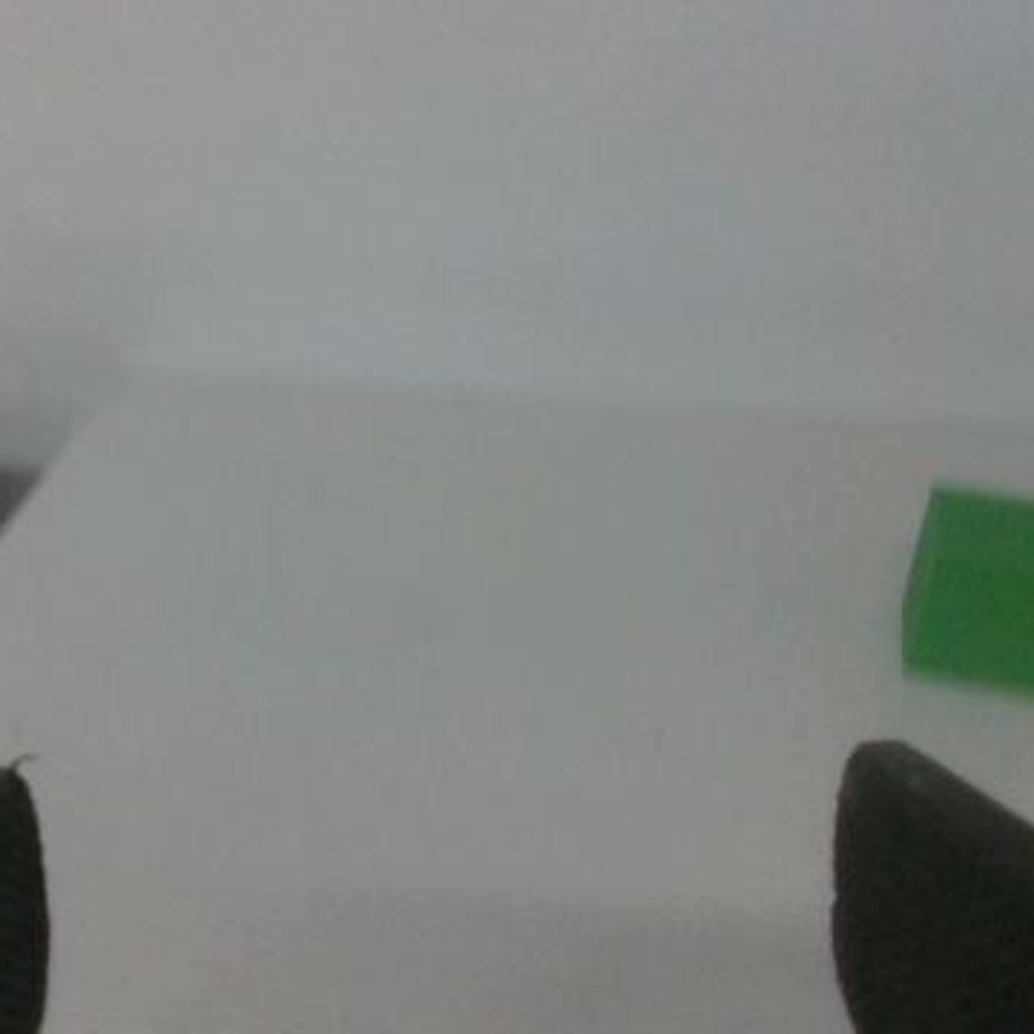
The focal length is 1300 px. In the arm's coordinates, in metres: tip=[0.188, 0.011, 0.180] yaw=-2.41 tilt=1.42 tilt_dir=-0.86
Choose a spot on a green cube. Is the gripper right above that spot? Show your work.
Green cube: at (998, 587)
Where the gripper would land: below the image
Gap right in the image ≈ 0.200 m
Gap up in the image ≈ 0.262 m
Image right, in the arm's axes = (cos(yaw), sin(yaw)) = (cos(-2.41), sin(-2.41)) = (-0.744, -0.668)
Image up, in the arm's axes = (-sin(yaw), cos(yaw)) = (0.668, -0.744)
Move = gap right * image right + gap up * image up = 0.200 * (-0.744, -0.668) + 0.262 * (0.668, -0.744) = (0.026, -0.329) m
Goal = tip + move = (0.188, 0.011) + (0.026, -0.329) = (0.214, -0.318) m
Length of the move = sqrt(0.026^2 + (-0.329)^2) = 0.330 m
Lined up (within 0.02 m)? 0.330 >= 0.02, so no
